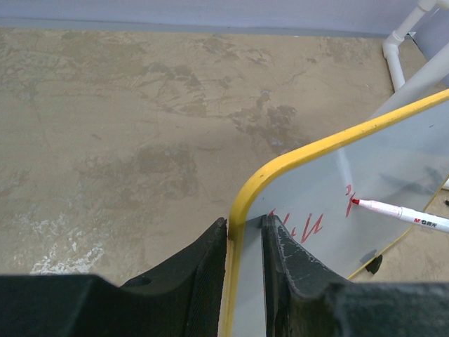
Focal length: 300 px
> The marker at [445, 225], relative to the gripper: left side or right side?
right
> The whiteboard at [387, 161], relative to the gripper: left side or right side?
right
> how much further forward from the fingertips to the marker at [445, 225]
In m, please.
0.03
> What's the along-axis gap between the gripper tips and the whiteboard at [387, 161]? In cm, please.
7
